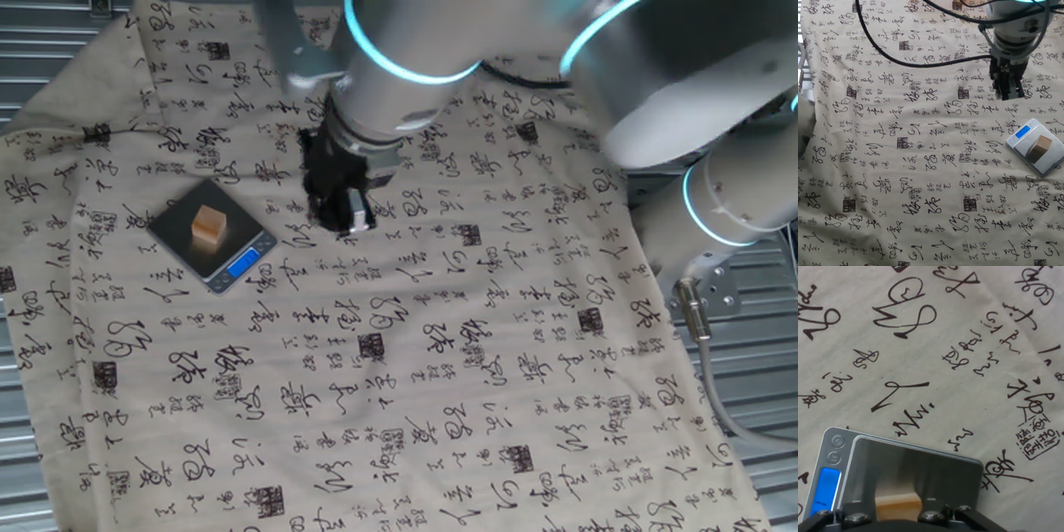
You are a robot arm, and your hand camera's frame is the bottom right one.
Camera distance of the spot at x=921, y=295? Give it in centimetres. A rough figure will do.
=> I'd estimate 31 cm.
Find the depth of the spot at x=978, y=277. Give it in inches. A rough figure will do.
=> Estimated at 11 in.
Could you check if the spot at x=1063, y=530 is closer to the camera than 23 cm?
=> no
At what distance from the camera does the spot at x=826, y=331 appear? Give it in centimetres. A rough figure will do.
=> The camera is 30 cm from the spot at x=826, y=331.
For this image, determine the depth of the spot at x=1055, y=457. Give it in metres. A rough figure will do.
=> 0.31 m from the camera.
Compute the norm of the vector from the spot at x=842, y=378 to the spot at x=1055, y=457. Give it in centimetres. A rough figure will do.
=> 18 cm
